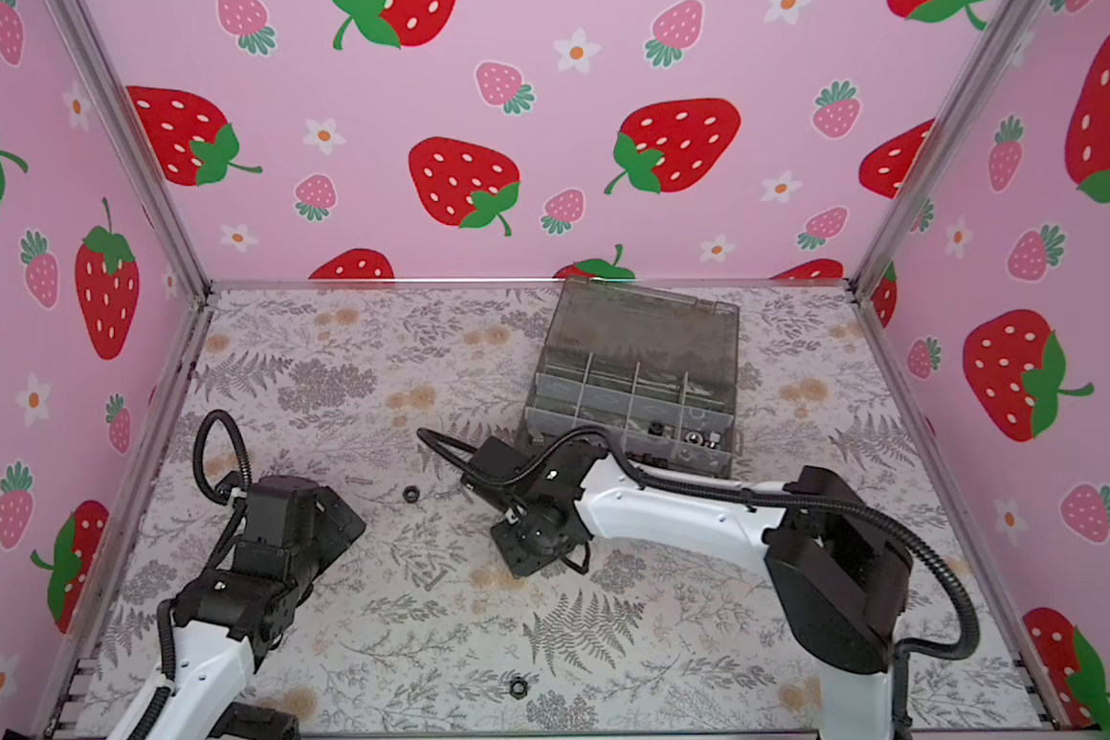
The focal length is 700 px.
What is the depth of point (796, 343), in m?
1.156
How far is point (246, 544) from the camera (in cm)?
63.2
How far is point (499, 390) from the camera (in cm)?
109.6
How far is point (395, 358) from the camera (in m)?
1.135
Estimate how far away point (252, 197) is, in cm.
112.2
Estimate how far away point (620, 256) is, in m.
1.229
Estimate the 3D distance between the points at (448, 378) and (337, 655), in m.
0.443
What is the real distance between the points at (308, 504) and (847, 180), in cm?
96.3
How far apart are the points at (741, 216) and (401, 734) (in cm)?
92.2
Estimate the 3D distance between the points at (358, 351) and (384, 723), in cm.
55.8
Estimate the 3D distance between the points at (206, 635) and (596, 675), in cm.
47.6
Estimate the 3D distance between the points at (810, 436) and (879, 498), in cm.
12.3
